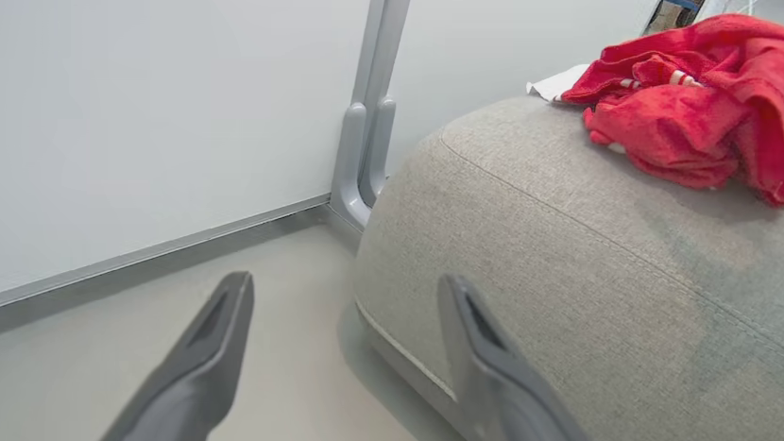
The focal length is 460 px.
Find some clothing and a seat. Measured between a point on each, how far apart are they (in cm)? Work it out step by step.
Clothing: at (720, 98), depth ≈ 33.4 cm
Seat: at (625, 315), depth ≈ 33.3 cm
Difference across the image ≈ 17.9 cm
Depth difference = 33.4 − 33.3 = 0.1 cm
Distance = √(difference across the image² + depth difference²) = √(17.9² + 0.1²) = 17.9 cm
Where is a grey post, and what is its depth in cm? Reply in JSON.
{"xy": [374, 127], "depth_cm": 76.8}
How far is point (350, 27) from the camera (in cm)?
62.3
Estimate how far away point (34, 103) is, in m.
0.430
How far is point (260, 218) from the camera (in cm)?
73.0
